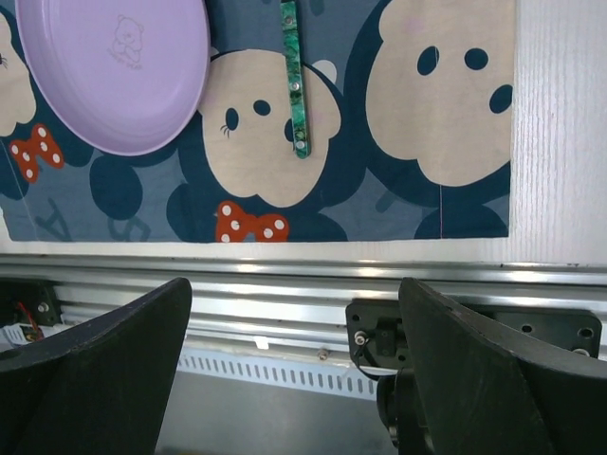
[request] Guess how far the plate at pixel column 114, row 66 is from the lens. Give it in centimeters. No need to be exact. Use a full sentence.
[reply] Seen from the camera, the plate at pixel column 114, row 66 lies at a depth of 34 centimeters.
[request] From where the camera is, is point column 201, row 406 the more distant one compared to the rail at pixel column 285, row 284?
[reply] yes
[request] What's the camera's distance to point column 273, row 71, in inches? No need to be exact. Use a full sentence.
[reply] Point column 273, row 71 has a depth from the camera of 12 inches.
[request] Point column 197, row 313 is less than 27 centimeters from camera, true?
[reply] no
